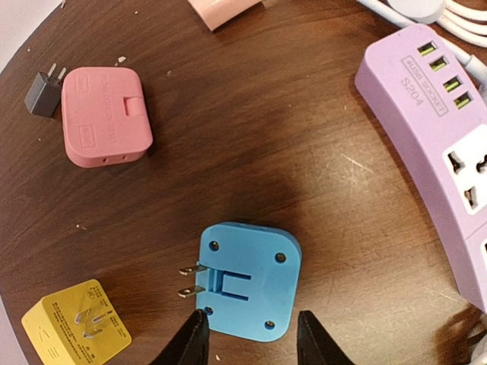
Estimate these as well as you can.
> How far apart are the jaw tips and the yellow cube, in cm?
Around 13.3 cm.
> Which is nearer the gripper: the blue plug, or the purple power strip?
The blue plug.
